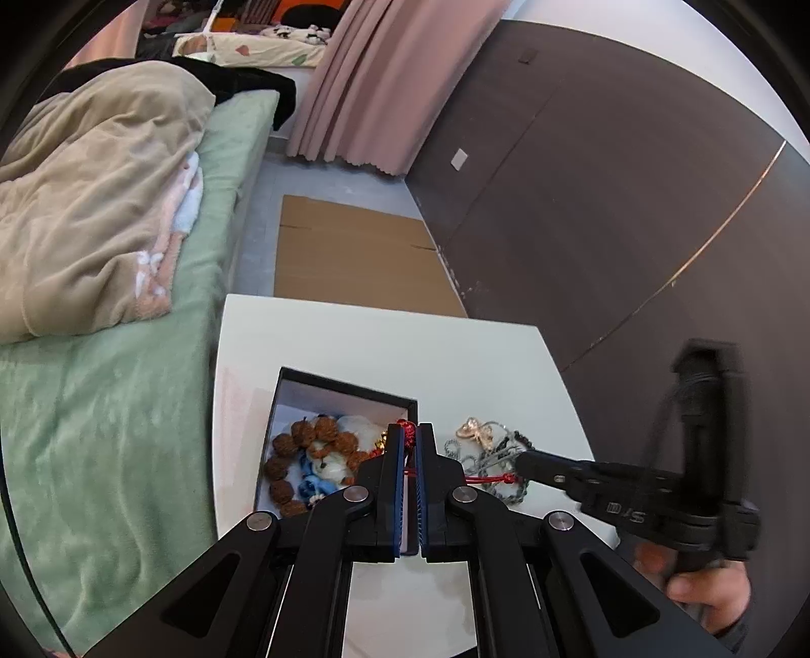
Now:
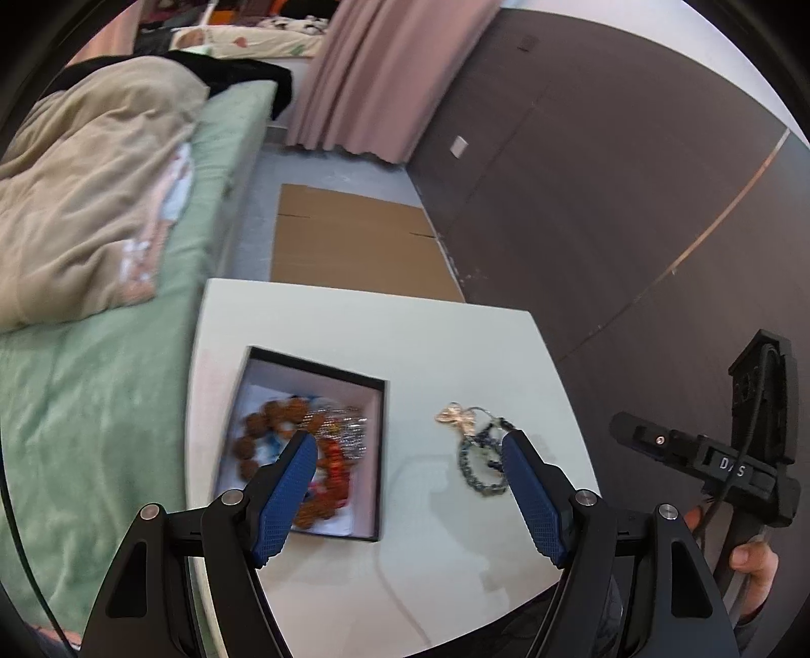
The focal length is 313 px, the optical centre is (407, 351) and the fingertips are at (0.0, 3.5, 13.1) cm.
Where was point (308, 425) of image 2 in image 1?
[339, 444]
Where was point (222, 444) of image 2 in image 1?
[258, 463]
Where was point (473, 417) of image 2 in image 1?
[490, 431]
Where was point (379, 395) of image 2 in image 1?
[407, 413]
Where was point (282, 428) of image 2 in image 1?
[315, 448]
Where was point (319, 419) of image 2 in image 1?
[349, 438]
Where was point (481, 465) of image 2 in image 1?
[500, 477]
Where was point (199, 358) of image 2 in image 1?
[220, 376]
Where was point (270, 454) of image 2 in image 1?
[301, 473]
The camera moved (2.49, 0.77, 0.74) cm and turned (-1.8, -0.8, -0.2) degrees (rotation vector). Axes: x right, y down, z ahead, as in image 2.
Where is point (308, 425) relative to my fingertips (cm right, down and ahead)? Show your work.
Match in image 1: (339, 444)
Lens distortion: small
With the camera's turn undone = (339, 444) rotated by (1.8, 0.8, 0.2) degrees = (344, 433)
Shift in x = 344 - 308 = 36 px
Pixels from centre = 344 - 407 = -63 px
Depth = (focal length × move right - pixels from centre × move ahead) / shift = (313 × 2.49 - (-63) × 0.74) / 36 = (779.37 - (-46.62)) / 36 = 825.99 / 36 = 22.9 cm
Right of the camera ≈ -7.8 cm
Down from the camera ≈ 5.7 cm
Offset = (right, down, depth) - fingertips = (-7.8, 5.7, 22.9) - (0.0, 3.5, 13.1) = (-7.8, 2.2, 9.8) cm
Between the fingers? no
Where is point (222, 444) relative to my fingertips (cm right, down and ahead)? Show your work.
Match in image 1: (258, 463)
Lens distortion: too large to triangulate
Depth by eye ≈ 15.4 cm
Right of the camera ≈ -10.9 cm
Down from the camera ≈ 5.4 cm
Offset = (right, down, depth) - fingertips = (-10.9, 5.4, 15.4) - (0.0, 3.5, 13.1) = (-10.9, 1.9, 2.3) cm
Between the fingers? no
